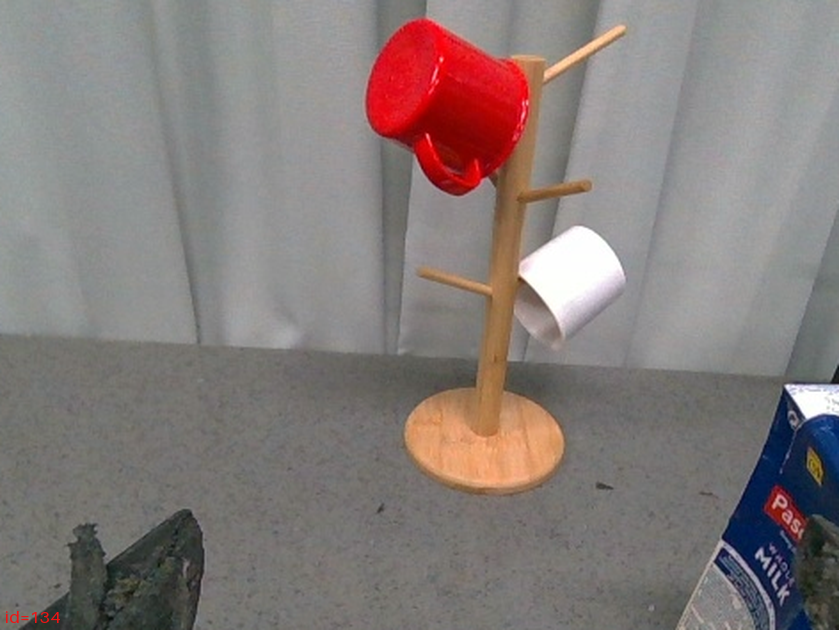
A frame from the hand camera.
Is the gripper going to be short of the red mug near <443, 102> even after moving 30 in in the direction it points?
No.

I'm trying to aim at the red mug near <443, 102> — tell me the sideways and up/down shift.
You'd go 0.0 in to the left and 0.8 in up.

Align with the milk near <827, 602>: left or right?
Right, as far as I can tell.

